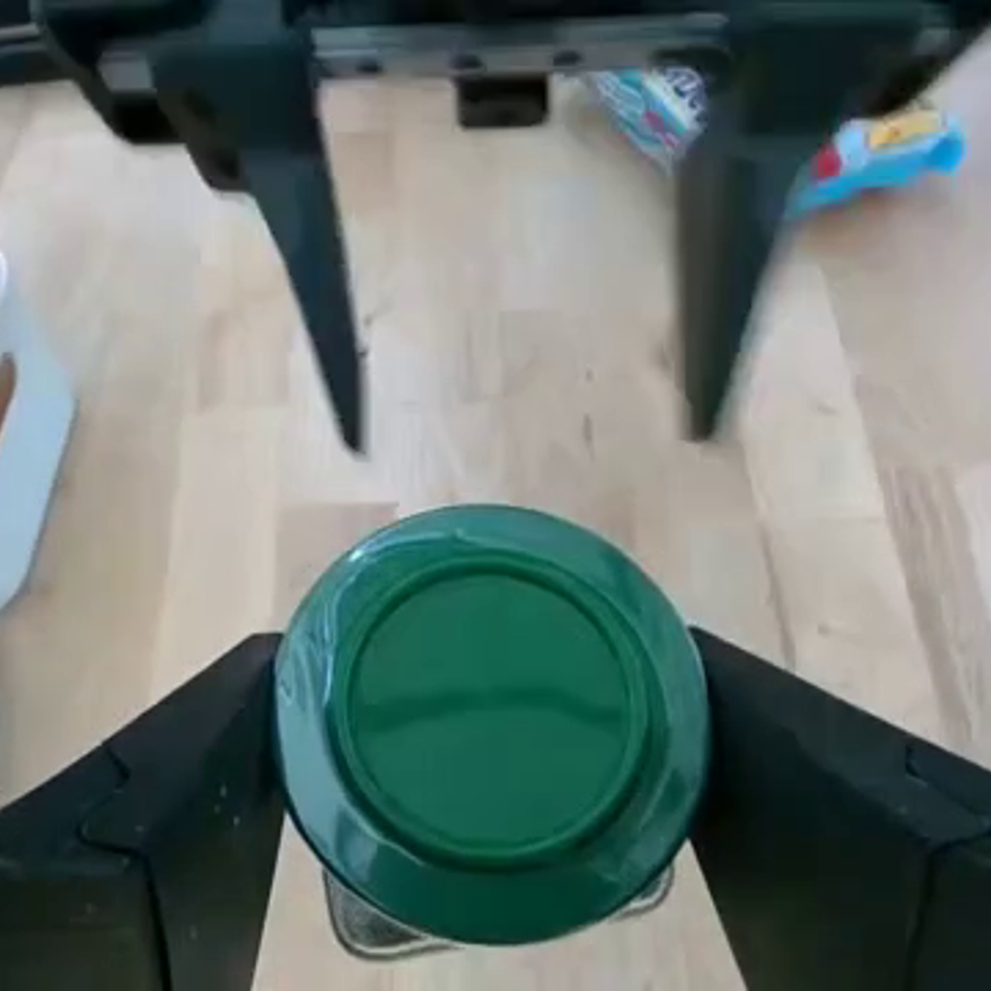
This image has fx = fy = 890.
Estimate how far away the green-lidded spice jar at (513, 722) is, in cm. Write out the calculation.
Real size ≈ 4.2 cm
Endpoints: (279, 741), (707, 708)
Size in pixels = √((707 − 279)² + (741 − 708)²) = 429 px
Depth = focal length × real size ÷ size in pixels = 890 × 4.2 ÷ 429 = 8.7 cm
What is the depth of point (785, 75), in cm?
15.6
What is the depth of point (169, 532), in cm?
37.0
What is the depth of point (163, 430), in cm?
39.3
